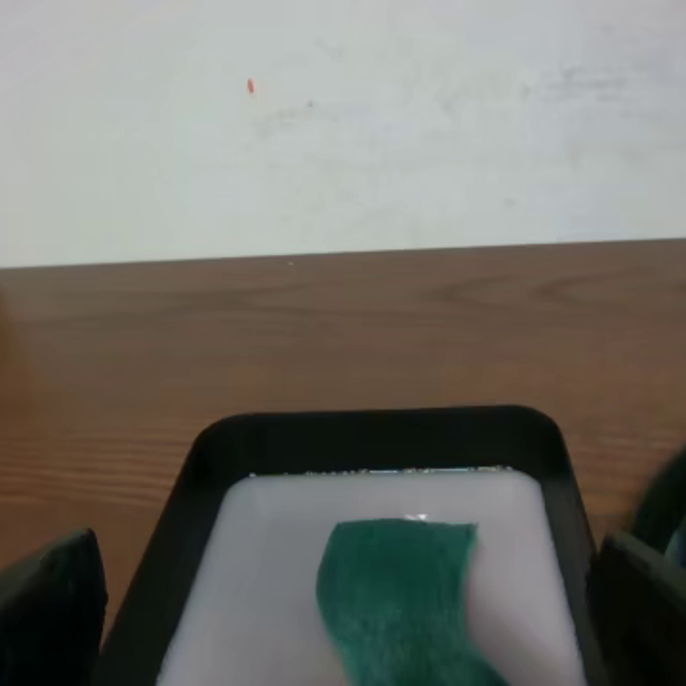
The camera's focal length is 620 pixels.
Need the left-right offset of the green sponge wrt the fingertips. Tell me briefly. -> Best guess: 1.8 cm to the right.
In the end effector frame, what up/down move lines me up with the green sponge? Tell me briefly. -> Target offset 12.5 cm down.
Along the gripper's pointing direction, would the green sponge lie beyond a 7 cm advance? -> Yes.
